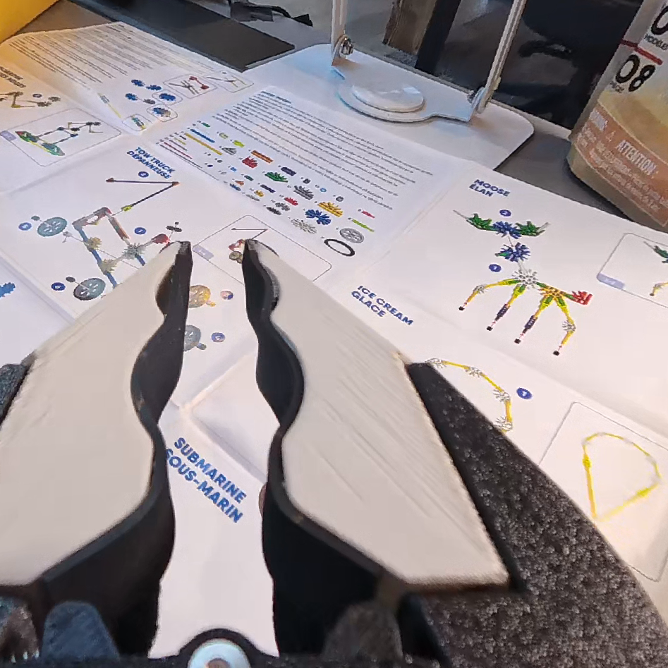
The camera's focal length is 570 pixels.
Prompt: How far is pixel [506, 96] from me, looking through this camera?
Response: Estimated at 2210 mm.

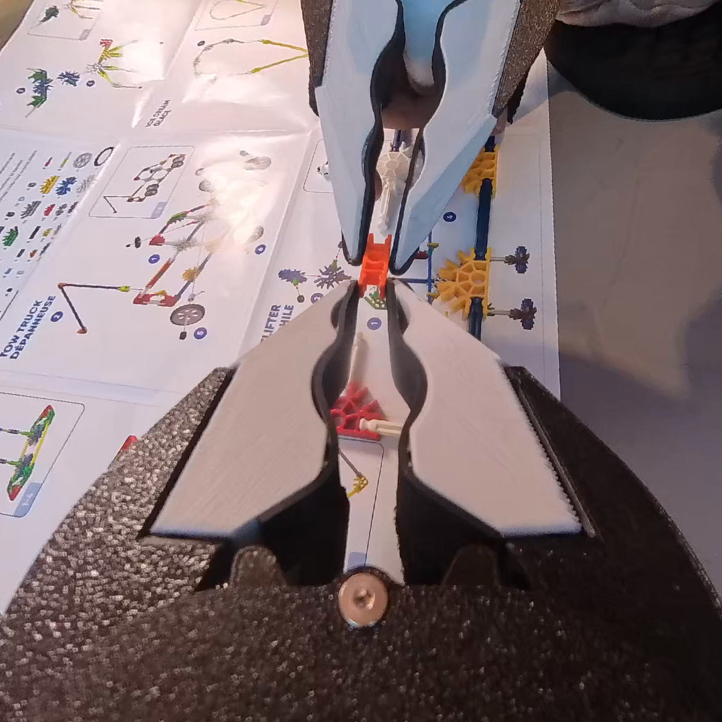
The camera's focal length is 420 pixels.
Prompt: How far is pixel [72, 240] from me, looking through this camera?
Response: Estimated at 265 mm.

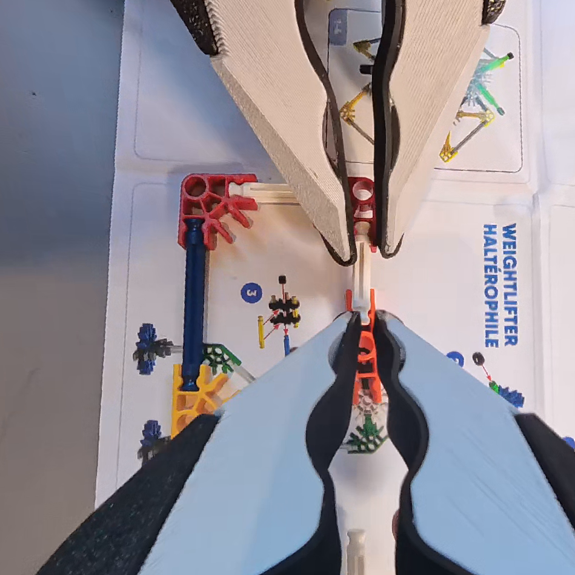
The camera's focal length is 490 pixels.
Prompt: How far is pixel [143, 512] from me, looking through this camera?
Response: Estimated at 75 mm.

